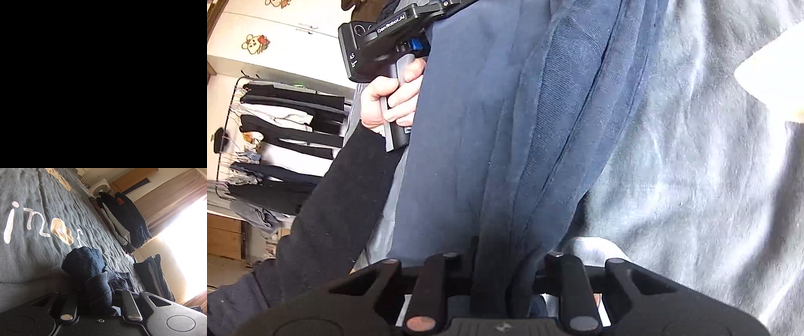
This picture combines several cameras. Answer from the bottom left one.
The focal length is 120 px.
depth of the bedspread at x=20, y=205 114 mm.
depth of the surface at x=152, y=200 1544 mm.
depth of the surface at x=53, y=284 104 mm.
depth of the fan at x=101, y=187 1550 mm.
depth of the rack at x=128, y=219 641 mm.
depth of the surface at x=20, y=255 86 mm.
